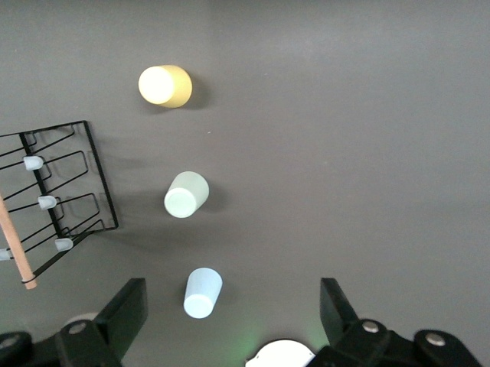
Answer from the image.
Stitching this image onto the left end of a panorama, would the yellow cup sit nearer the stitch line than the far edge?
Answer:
No.
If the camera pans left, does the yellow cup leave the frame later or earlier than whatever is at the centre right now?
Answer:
Later.
